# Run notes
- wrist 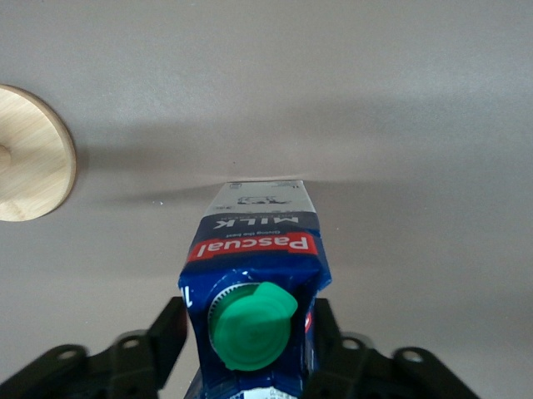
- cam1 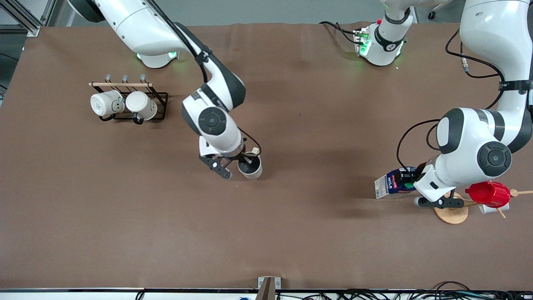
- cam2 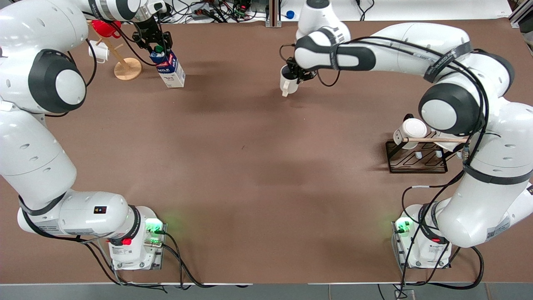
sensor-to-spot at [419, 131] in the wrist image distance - 297mm.
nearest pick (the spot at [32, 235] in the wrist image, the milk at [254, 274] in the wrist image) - The milk at [254, 274] in the wrist image.
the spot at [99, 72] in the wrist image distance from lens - 281mm.
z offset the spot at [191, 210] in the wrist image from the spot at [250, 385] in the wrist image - 184mm.
